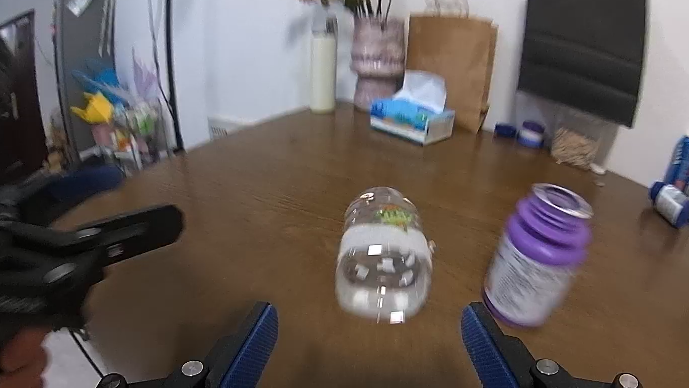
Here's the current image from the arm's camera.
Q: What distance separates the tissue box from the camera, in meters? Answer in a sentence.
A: The photo places the tissue box at a depth of 0.542 m.
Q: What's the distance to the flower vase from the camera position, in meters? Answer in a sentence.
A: The depth at the flower vase is 0.625 m.
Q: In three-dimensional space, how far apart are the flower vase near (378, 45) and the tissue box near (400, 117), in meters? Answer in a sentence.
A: As the crow flies, the flower vase near (378, 45) to the tissue box near (400, 117) is 0.232 m.
